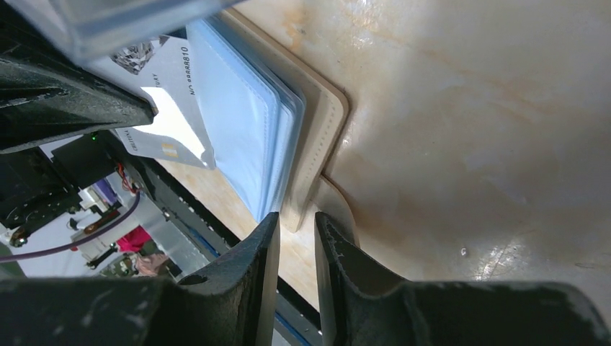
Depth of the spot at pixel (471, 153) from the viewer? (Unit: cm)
Estimated at 7.8cm.
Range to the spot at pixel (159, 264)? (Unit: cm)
309.2cm, roughly.
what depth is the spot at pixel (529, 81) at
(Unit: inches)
Close to 2.4in.
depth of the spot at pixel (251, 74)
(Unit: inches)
It's roughly 4.1in from the lens.
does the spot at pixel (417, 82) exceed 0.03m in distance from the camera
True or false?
true
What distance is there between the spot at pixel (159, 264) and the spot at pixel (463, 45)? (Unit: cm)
Around 349.7cm.
